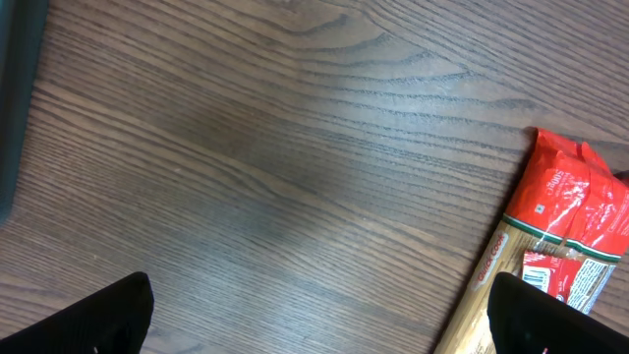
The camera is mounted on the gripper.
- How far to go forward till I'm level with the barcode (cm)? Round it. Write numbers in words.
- nine centimetres
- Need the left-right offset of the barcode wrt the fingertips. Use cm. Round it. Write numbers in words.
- right: fifteen centimetres
